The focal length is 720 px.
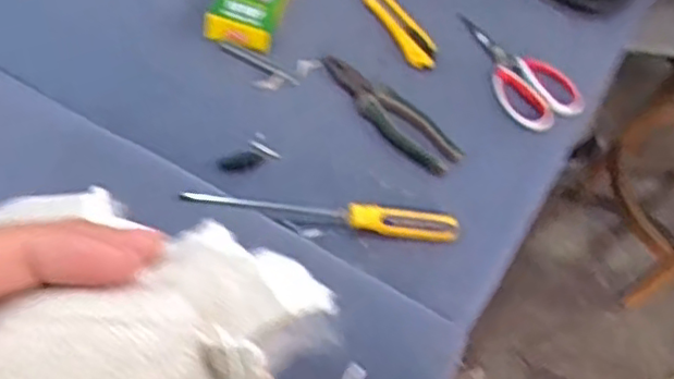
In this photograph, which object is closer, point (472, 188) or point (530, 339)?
point (472, 188)

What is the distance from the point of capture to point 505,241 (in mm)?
807

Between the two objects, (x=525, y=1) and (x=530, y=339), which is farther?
(x=530, y=339)

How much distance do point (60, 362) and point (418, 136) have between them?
710 millimetres

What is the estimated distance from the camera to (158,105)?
79.9 centimetres

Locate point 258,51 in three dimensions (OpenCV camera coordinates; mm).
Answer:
(-96, -167, 882)

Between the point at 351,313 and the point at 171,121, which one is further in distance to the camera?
the point at 171,121

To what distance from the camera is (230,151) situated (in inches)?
31.20

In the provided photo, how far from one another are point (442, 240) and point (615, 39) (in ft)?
1.805

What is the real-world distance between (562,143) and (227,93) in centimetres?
41.1

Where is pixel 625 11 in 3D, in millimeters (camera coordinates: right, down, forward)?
(435, -268, 1126)

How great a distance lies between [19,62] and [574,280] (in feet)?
4.278

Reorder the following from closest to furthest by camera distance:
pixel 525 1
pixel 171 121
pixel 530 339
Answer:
pixel 171 121 → pixel 525 1 → pixel 530 339

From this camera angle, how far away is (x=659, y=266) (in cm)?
162.1

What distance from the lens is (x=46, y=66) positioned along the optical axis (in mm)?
817

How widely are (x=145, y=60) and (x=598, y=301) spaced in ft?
4.073

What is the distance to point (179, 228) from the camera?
735 millimetres

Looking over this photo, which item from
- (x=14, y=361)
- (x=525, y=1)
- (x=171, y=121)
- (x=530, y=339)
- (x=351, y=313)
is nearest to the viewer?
(x=14, y=361)

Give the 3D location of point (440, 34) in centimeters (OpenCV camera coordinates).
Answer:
(13.2, -19.9, 94.7)

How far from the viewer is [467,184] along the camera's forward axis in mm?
825

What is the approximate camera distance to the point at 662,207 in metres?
1.924

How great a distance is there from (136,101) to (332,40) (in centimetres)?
28.2

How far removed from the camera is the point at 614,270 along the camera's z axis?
1766mm
